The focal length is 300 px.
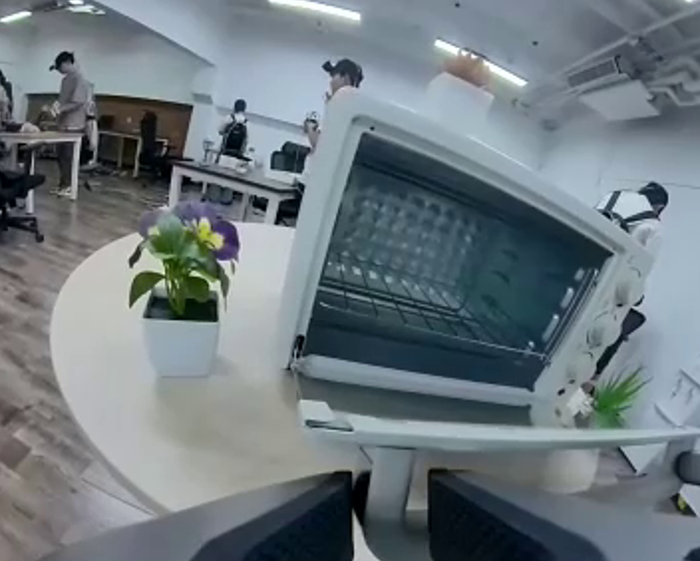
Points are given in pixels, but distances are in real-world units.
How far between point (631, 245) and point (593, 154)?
461.8cm

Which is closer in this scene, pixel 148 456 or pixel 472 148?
pixel 148 456

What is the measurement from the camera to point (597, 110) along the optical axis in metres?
2.838

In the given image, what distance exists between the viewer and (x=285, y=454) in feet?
0.708

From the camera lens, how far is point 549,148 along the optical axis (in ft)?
14.516

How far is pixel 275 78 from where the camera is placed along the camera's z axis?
4425mm

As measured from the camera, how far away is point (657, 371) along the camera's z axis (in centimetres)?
149.7

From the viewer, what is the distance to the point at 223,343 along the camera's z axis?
1.092 feet

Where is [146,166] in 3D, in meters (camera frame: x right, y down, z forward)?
(-3.338, -1.940, 4.493)

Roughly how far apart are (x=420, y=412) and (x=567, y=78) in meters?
4.456

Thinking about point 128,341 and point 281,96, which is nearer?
point 128,341

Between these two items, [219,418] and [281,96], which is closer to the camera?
[219,418]

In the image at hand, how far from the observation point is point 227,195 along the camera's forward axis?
13.623 ft

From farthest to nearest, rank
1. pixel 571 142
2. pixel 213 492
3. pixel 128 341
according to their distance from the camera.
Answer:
pixel 571 142
pixel 128 341
pixel 213 492

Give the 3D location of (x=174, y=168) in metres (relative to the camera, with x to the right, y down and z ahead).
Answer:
(-1.129, -0.740, 1.812)

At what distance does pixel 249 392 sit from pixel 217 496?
111 mm

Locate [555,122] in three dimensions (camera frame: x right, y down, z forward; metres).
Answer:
(3.405, -2.867, 4.274)

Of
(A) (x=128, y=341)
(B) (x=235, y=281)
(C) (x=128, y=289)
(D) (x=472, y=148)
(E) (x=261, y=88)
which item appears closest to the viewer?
(D) (x=472, y=148)

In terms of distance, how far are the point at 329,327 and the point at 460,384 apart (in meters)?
0.172

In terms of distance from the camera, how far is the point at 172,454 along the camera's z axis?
0.187m

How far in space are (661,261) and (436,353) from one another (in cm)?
309.7

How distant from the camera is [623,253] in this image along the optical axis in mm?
272

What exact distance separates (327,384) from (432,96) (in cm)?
30.0
